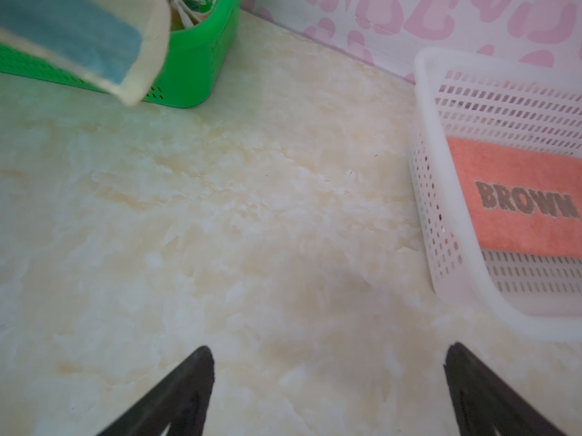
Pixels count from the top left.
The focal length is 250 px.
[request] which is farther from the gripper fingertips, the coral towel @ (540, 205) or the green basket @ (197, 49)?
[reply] the coral towel
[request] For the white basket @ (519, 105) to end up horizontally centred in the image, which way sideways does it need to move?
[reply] left
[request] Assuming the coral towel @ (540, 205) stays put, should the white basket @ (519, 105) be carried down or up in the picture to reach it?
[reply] down
